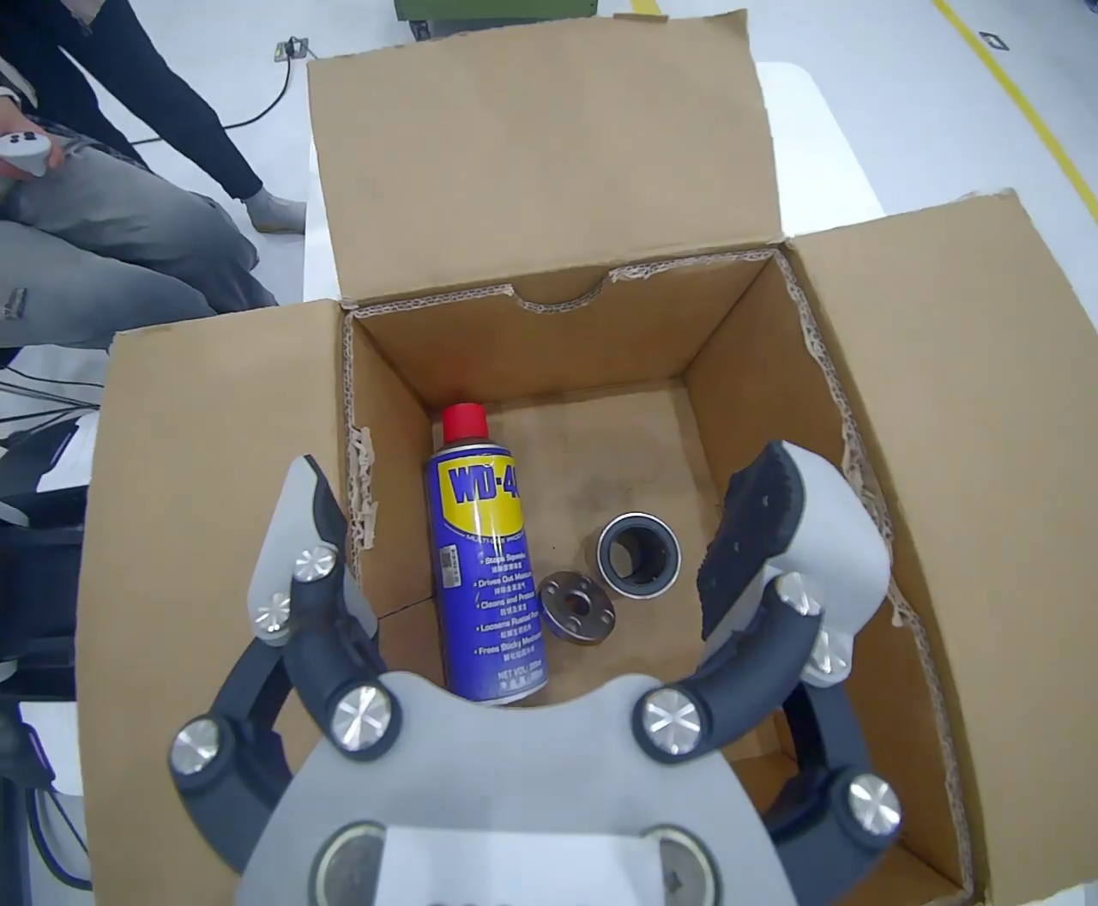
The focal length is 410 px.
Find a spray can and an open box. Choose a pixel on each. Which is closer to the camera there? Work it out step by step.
Spray can: at (483, 559), depth ~ 25.4 cm
Open box: at (549, 156), depth ~ 19.9 cm
Depths: 19.9 < 25.4
Answer: open box
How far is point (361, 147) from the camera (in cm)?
19.8
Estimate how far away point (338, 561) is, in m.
0.086
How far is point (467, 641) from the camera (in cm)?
24.3
